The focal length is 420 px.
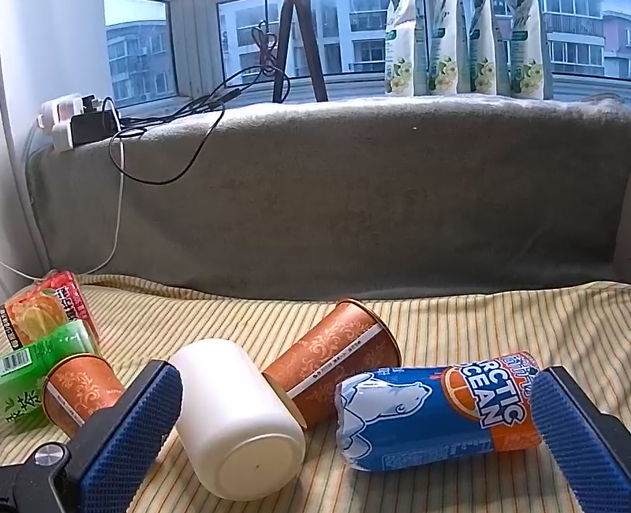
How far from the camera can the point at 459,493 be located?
0.216m

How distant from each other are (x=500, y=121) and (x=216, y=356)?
1.147 feet

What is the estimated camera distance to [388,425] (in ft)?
0.718

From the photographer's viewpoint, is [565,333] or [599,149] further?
[599,149]

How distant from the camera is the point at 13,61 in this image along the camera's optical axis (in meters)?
0.521

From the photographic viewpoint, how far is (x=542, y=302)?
1.206 feet

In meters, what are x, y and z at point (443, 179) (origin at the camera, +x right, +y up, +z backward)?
(0.136, 0.082, -0.429)

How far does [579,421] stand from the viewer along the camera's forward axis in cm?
7.4

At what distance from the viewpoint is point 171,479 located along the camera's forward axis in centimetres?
25.4

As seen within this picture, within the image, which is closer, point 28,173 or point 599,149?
point 599,149

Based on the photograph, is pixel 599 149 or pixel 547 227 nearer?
pixel 599 149

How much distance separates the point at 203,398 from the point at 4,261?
56.3cm

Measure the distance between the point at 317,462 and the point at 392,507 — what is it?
0.202 feet

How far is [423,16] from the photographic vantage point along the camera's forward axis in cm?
51.1

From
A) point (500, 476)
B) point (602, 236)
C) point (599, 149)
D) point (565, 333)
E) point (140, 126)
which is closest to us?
point (500, 476)

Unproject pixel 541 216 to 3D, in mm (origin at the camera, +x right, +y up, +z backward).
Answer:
(251, 45, -420)

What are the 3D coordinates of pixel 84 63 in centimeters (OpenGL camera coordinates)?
(-48.0, 38.4, -69.9)

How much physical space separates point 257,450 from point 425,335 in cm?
20.6

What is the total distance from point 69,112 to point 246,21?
817 mm

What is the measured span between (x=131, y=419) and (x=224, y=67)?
1.327 m

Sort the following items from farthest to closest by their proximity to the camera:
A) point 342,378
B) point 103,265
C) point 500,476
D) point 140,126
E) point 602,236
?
1. point 103,265
2. point 140,126
3. point 602,236
4. point 342,378
5. point 500,476

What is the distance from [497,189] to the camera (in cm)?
42.0

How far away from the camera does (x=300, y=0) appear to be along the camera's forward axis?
48.2cm
